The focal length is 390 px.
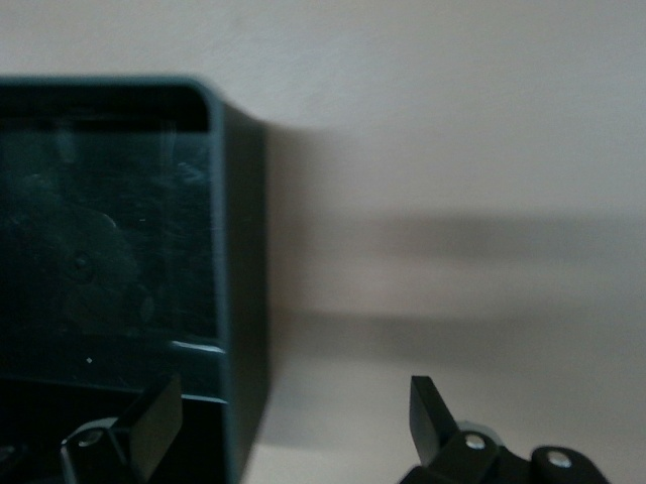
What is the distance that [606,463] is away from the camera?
0.919 ft

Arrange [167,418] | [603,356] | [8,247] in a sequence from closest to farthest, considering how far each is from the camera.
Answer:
[167,418], [603,356], [8,247]

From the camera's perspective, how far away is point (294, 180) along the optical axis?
26.5cm

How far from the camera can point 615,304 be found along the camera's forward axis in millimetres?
256

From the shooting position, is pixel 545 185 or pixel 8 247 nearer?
pixel 545 185

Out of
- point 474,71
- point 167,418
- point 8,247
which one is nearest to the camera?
point 167,418

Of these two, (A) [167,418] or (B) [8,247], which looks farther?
(B) [8,247]

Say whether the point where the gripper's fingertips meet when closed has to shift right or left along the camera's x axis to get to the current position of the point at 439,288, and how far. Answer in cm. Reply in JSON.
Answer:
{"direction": "right", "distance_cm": 8.9}

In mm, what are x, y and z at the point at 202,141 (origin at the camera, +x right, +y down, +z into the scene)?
(-84, -70, 267)

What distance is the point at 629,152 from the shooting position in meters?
0.235

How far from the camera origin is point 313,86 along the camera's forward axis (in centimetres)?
25.0

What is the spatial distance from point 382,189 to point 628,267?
167mm

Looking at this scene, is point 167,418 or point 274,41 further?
point 274,41

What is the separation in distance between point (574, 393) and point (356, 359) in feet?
0.507

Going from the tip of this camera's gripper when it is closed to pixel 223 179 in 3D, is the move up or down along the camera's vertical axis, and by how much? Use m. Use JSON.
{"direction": "up", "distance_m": 0.086}

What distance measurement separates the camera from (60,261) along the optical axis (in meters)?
0.300

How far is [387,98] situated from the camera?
0.809 ft

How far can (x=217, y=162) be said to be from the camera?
0.162 metres

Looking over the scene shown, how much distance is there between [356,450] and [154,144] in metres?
0.274

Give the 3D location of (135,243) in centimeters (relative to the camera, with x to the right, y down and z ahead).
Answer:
(-14.1, 0.0, 28.8)

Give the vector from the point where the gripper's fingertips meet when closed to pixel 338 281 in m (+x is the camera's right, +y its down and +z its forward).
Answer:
(0.020, -0.033, 0.113)

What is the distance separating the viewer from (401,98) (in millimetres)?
246

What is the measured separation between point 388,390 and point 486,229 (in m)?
0.137

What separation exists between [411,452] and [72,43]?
38.3cm

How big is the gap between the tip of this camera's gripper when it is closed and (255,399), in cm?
9.5

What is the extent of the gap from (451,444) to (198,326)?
0.231m

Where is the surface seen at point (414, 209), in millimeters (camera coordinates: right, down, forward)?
(59, -23, 259)
